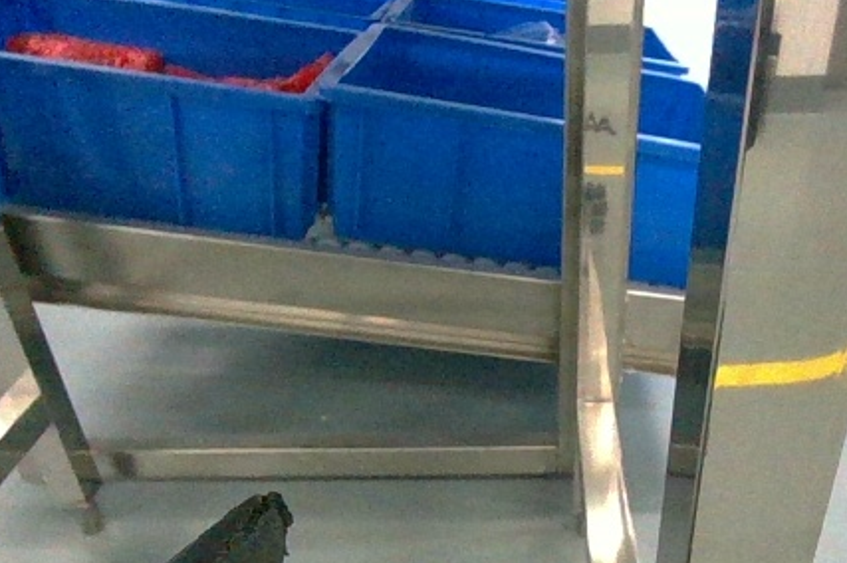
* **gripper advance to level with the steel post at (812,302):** 3.4 inches
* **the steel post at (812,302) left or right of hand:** Right
